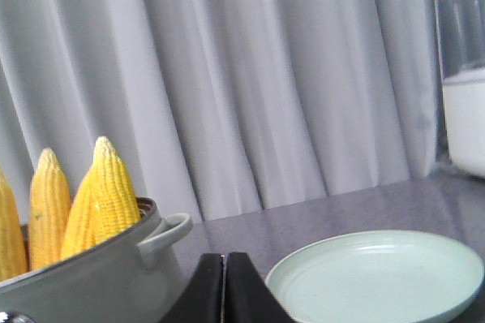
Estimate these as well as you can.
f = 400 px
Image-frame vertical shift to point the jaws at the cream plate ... Down
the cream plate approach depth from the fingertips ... 0.231 metres
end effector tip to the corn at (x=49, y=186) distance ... 0.400 metres
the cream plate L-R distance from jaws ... 0.154 metres to the right
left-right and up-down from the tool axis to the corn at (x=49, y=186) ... 0.198 metres to the left, then 0.101 metres down
